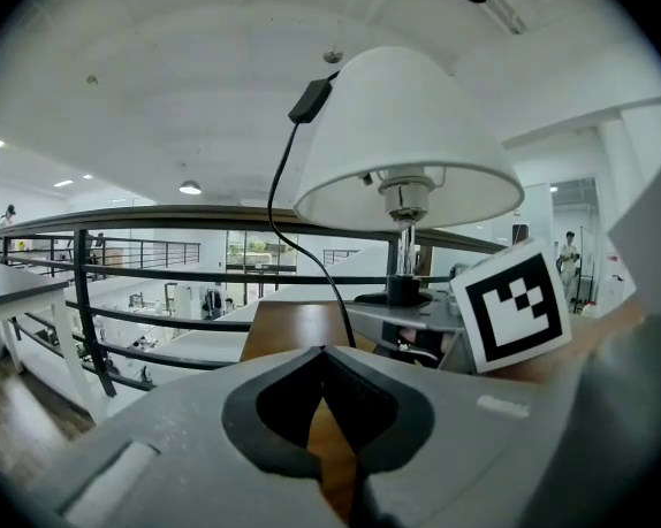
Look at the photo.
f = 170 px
### From the camera, how far is the shade @ x=403, y=130? A rough figure will do. Don't use digits.
eight centimetres

### the depth at the point at x=400, y=295? A rough figure will do. Don't use digits.
seventeen centimetres

### Report the depth value at the point at x=198, y=293. A rough figure will do. Don't use digits.
six hundred thirty-two centimetres

